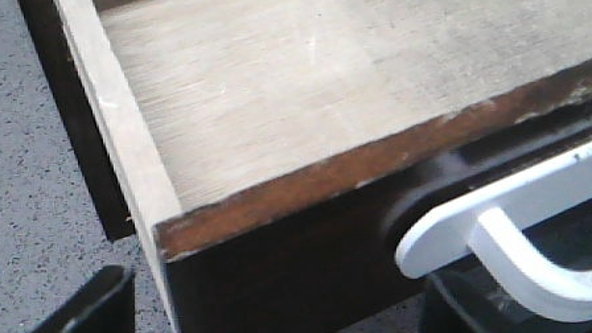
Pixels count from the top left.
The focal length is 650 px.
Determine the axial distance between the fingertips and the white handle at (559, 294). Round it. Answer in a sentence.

The gripper's remaining advance to be level with the white handle at (559, 294) is 1 inch.

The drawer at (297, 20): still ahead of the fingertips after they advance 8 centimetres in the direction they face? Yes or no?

Yes

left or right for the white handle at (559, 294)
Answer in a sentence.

Aligning the TCP with the white handle at (559, 294) requires a shift to the right.

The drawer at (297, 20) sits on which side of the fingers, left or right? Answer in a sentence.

Aligning the TCP with the drawer at (297, 20) requires a shift to the right.

